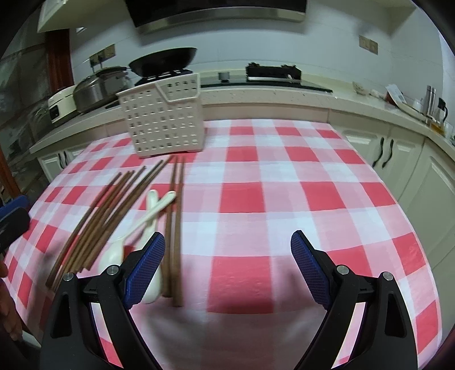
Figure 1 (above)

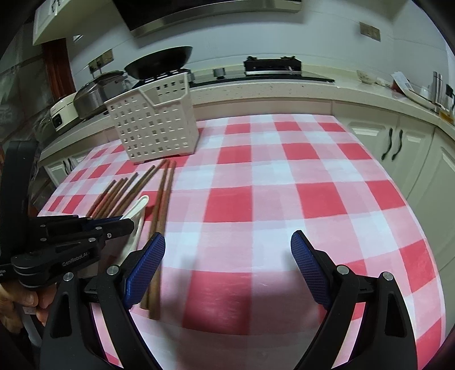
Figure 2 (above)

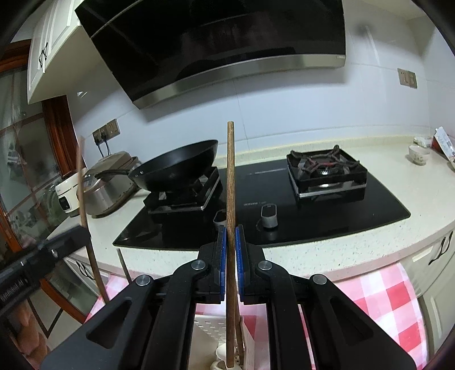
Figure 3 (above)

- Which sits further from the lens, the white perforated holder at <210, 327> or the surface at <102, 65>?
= surface at <102, 65>
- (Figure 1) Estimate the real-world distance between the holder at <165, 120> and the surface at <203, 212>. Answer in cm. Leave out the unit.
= 18.9
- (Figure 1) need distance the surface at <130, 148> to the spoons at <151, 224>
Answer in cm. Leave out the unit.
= 28.6
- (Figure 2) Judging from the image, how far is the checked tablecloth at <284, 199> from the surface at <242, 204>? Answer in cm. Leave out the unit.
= 5.1
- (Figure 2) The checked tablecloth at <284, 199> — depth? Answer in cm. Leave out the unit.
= 20.2
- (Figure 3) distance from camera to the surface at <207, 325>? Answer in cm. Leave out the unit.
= 18.0
